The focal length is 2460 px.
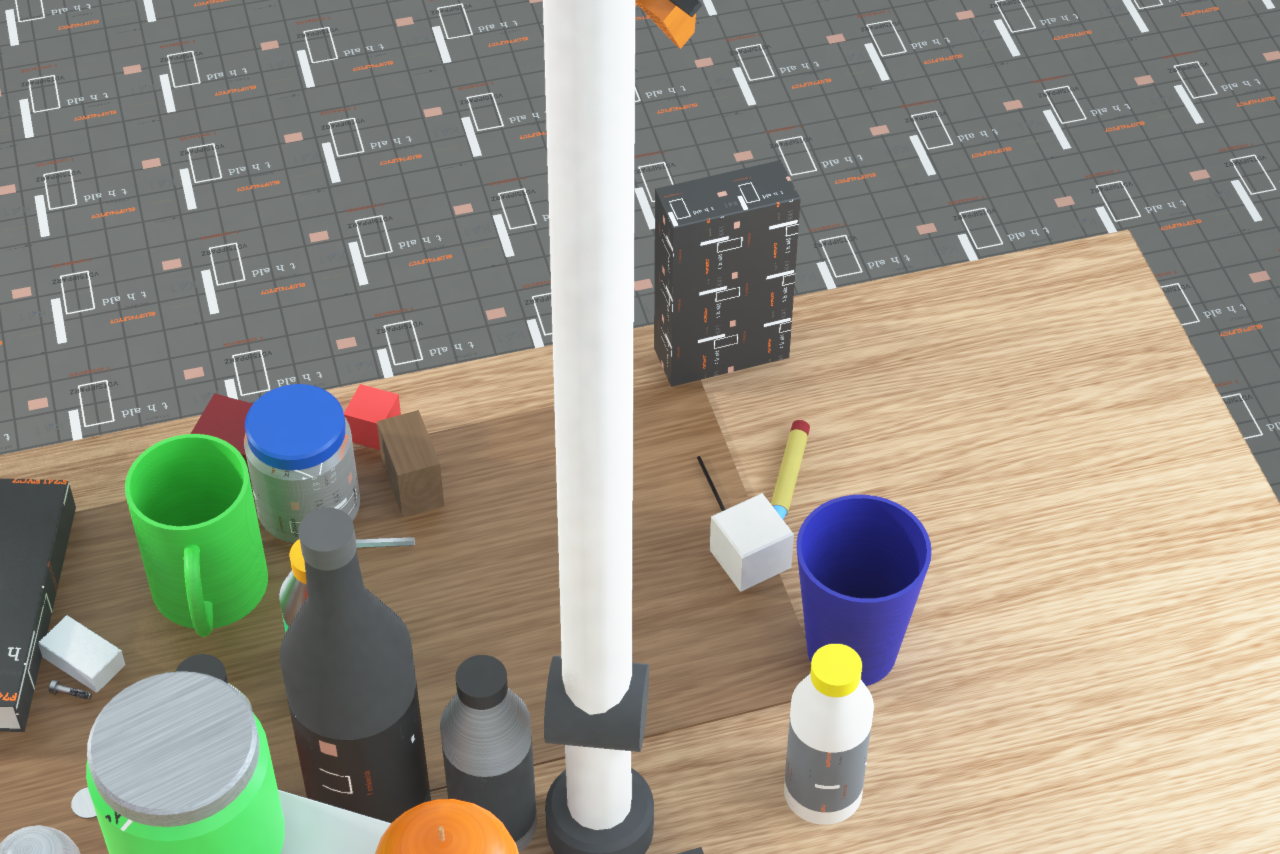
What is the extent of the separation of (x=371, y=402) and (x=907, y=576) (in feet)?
1.338

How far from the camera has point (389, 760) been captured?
145.4 cm

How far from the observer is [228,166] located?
10.092 feet

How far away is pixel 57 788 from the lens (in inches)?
62.09

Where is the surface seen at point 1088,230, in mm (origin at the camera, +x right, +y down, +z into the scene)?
(547, -240, 3005)

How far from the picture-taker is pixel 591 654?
138.1 cm

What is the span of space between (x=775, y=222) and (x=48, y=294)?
4.849ft

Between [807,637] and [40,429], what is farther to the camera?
[40,429]

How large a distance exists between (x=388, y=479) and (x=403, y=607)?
11.1 centimetres

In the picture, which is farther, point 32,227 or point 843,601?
point 32,227

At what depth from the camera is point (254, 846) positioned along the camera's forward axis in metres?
1.212

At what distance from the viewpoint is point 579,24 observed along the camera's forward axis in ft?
3.465

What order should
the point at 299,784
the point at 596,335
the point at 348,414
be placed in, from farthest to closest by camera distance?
the point at 348,414, the point at 299,784, the point at 596,335

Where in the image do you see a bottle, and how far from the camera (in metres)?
(828, 738), 1.486 metres

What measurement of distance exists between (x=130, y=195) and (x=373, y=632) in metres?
1.771

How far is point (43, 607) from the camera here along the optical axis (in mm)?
1643

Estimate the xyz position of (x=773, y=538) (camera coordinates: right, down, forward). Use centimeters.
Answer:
(9.0, 7.5, 165.4)

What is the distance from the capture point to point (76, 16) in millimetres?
3256
